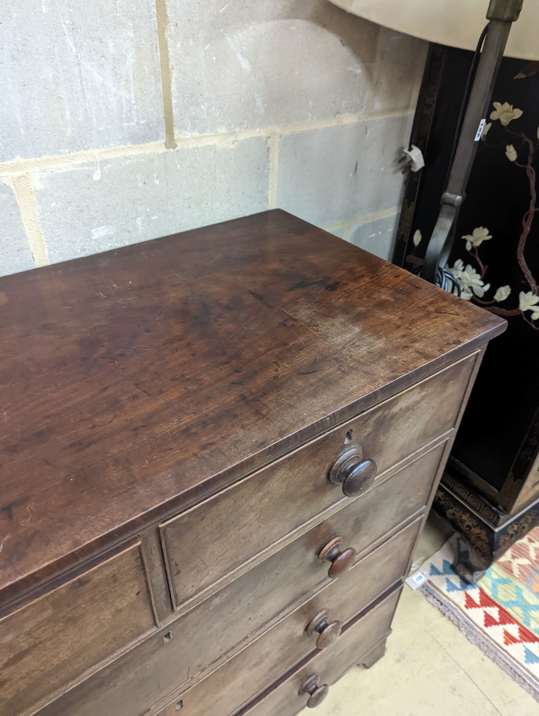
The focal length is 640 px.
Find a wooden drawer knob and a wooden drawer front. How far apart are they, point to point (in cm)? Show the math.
Wooden drawer knob: at (353, 471), depth ≈ 75.1 cm
Wooden drawer front: at (303, 482), depth ≈ 72.5 cm
Offset across the image ≈ 6.0 cm
Depth offset = 75.1 − 72.5 = 2.6 cm
Distance = √(offset across the image² + depth offset²) = √(6.0² + 2.6²) = 6.5 cm
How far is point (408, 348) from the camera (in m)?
0.761
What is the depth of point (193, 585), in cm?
68.8
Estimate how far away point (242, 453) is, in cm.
62.3
